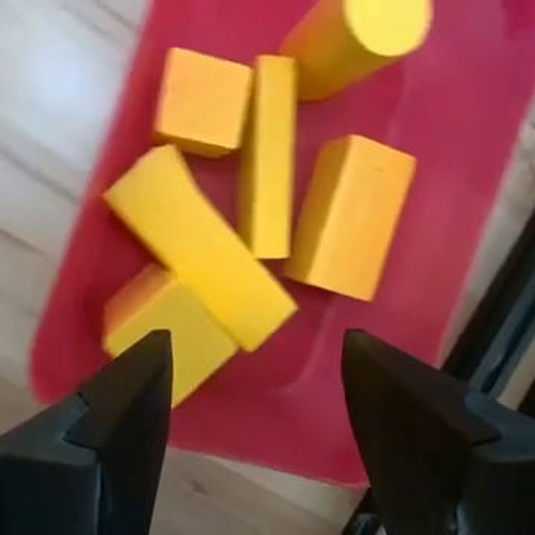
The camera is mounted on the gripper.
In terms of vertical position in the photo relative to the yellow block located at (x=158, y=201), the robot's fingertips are further down.
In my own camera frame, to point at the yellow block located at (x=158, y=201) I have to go up.
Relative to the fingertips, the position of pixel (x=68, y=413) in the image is lower.
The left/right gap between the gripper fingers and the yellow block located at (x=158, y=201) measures 1.1 inches to the left.
